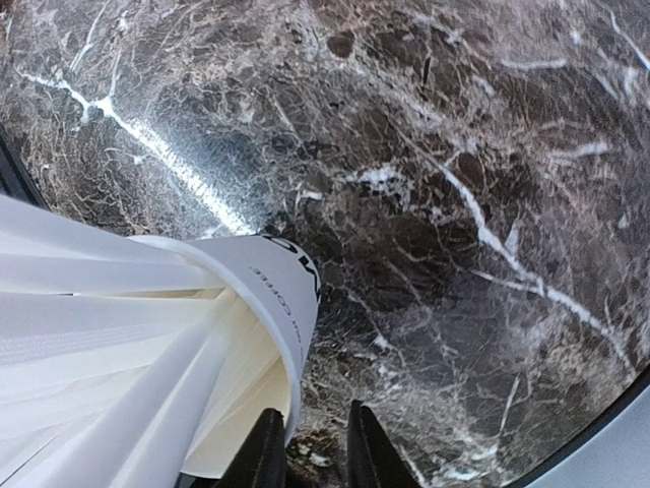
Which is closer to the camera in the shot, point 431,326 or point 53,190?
point 431,326

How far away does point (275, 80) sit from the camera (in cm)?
18.4

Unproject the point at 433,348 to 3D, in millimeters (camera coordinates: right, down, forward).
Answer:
(68, 60, 188)

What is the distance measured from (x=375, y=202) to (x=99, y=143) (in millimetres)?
208

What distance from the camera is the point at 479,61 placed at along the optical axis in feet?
0.51

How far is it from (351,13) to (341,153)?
8.3 cm

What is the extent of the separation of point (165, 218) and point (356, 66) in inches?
6.00

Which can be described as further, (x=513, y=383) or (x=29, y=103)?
(x=29, y=103)

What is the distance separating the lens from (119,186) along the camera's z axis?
22.3 cm

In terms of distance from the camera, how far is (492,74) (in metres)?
0.15

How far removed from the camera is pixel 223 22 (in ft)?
0.61

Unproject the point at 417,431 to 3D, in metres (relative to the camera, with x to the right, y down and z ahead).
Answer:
(0.067, 0.122, 0.199)

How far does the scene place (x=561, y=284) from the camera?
6.44 inches

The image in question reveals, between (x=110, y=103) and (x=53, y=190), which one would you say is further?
(x=53, y=190)

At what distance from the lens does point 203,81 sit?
0.19m

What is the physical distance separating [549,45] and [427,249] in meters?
0.14

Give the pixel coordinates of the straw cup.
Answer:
[260,305]

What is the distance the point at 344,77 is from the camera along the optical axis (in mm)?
175
